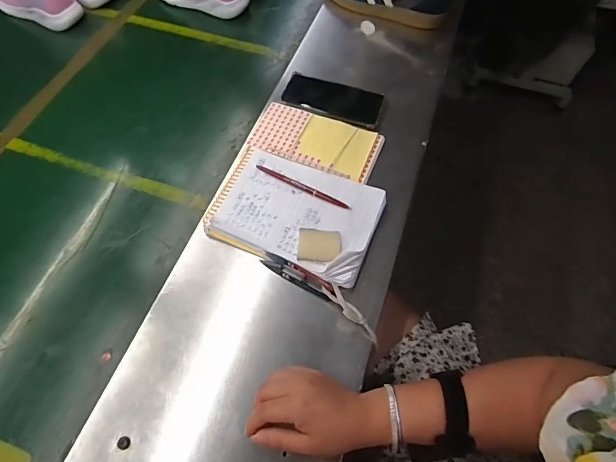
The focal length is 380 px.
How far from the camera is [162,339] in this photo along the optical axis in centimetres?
81.6

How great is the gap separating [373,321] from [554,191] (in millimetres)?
1254

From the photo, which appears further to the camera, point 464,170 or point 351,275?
point 464,170

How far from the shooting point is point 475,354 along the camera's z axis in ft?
1.857

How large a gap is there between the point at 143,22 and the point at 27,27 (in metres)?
0.259

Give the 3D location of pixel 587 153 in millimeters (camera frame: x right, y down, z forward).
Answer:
(1018, -281, 1420)

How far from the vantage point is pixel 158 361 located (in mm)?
803

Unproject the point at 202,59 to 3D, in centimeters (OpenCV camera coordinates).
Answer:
(-20.6, -33.4, 73.8)

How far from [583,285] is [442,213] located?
48.5 centimetres

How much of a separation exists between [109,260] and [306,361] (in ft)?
1.004

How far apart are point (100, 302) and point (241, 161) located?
272mm

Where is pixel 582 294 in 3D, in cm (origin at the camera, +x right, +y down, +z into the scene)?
(86.3, 20.1, 122.4)

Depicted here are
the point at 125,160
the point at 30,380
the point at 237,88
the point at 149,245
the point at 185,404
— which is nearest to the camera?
the point at 30,380

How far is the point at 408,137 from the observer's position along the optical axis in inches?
23.84

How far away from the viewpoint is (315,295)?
478mm

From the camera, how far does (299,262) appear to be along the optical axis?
48.3cm

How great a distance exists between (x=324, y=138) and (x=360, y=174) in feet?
0.275

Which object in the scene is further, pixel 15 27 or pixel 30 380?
pixel 15 27

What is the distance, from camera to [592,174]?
1.364m

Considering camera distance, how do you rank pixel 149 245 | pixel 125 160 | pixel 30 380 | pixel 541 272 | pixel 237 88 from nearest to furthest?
pixel 30 380 < pixel 149 245 < pixel 125 160 < pixel 237 88 < pixel 541 272

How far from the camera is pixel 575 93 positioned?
1539 millimetres

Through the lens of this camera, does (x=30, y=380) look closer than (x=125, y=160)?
Yes

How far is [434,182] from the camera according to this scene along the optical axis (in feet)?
4.423
